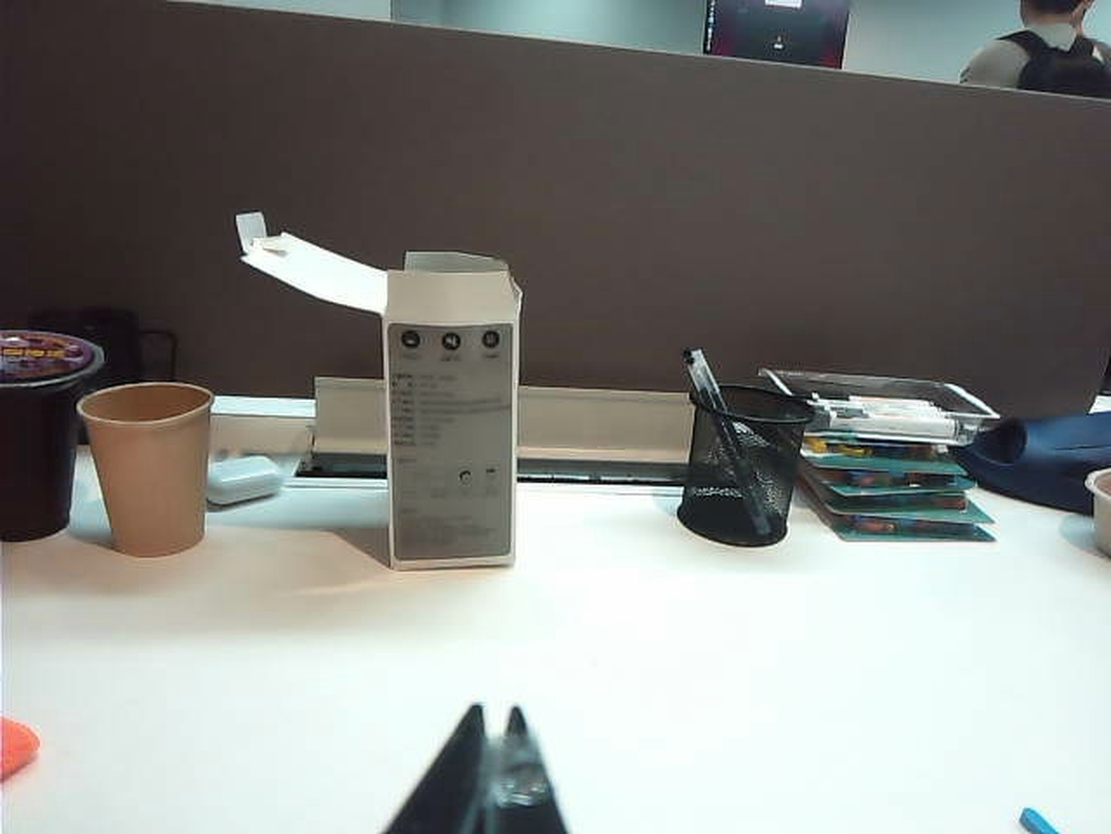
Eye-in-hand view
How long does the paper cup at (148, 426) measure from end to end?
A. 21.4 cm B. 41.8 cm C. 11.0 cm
C.

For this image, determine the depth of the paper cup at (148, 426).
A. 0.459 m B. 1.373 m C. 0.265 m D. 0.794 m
A.

